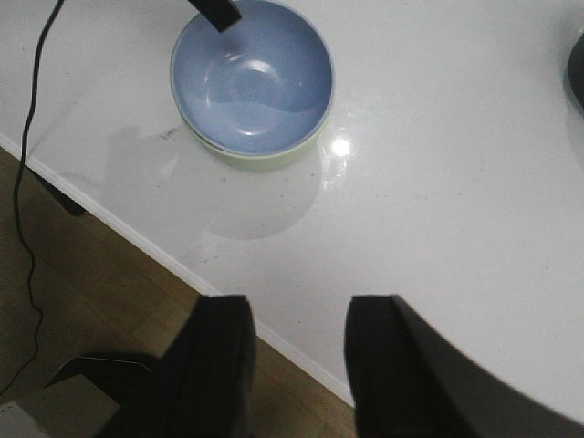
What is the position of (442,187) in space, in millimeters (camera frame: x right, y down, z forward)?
(141, -19, 415)

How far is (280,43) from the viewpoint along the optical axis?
40.7 centimetres

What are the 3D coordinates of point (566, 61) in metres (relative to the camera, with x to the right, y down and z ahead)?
(0.293, -0.155, 0.480)

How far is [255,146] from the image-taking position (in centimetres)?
41.0

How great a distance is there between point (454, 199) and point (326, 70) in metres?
0.163

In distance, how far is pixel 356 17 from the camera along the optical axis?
50.2 centimetres

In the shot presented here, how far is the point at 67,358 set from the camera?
1085 mm

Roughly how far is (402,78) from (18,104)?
1.265 feet

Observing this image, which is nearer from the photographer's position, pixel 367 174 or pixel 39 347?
pixel 367 174

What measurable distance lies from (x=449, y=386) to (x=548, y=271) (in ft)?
1.197

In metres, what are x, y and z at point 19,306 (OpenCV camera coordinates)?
(-0.675, 0.245, 1.136)

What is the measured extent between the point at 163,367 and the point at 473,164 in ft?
1.309

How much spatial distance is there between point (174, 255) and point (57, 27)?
0.297m

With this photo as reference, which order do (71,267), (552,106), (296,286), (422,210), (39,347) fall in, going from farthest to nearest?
(71,267) > (39,347) > (552,106) > (422,210) > (296,286)

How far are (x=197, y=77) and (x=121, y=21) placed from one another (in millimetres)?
169

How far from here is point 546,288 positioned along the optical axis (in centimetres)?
37.7

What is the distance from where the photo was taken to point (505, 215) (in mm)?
403

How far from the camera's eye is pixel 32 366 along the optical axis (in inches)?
42.37

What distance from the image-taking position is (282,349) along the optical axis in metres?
0.354

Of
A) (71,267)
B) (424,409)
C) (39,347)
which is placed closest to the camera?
(424,409)

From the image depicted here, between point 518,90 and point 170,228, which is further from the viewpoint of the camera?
point 518,90

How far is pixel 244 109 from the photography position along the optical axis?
1.374ft
